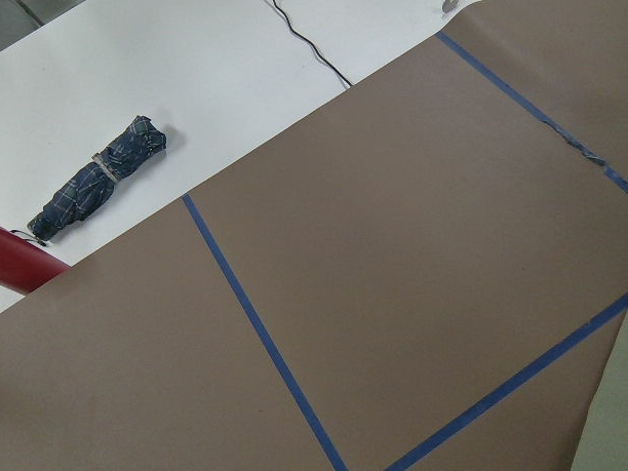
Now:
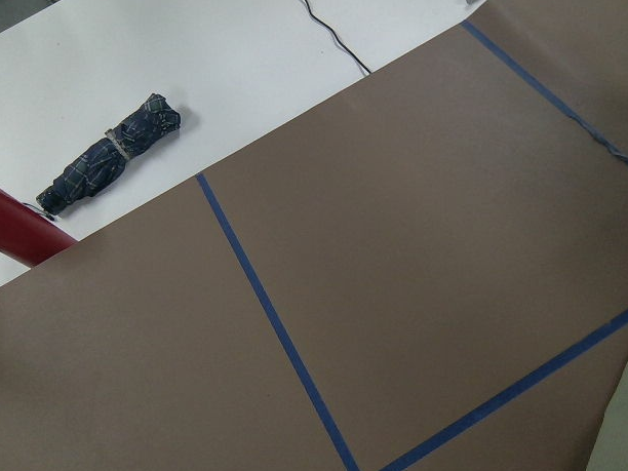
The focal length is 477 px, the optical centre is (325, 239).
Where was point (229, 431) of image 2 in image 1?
[224, 448]
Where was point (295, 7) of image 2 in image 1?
[275, 23]
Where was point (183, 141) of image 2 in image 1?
[169, 160]
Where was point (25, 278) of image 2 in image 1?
[19, 306]
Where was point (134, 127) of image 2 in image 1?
[121, 150]
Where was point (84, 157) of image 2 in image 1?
[73, 182]
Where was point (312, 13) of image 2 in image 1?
[292, 28]
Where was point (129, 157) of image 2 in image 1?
[117, 180]
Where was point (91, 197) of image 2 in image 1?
[82, 221]
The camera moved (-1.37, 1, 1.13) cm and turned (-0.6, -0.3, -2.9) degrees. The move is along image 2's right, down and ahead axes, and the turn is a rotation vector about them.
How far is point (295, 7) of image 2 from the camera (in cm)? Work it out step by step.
Match in image 1: (275, 23)
Lens distortion: small
Without the rotation = (275, 23) rotated by (0.6, 0.3, 2.9) degrees = (288, 15)
Parallax in y = 15 - 7 = 8 px, too small to triangulate
Depth by eye: about 85.9 cm
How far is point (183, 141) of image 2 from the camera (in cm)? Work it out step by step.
Match in image 1: (169, 160)
Lens distortion: small
Without the rotation = (169, 160) rotated by (0.6, 0.3, 2.9) degrees = (176, 147)
Parallax in x = 176 - 183 = -7 px, too small to triangulate
Depth by eye: about 76.6 cm
